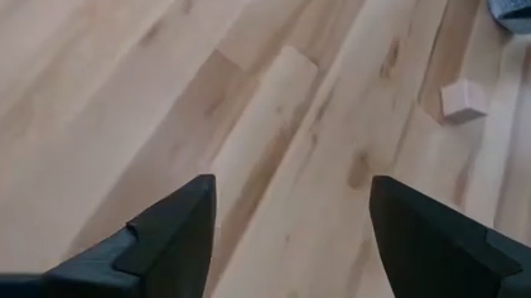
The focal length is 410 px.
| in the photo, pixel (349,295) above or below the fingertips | below |
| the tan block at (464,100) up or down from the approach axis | down |
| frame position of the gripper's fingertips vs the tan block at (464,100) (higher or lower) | lower |
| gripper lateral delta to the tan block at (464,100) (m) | 0.177 right |
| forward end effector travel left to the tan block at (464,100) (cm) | 27.0 |
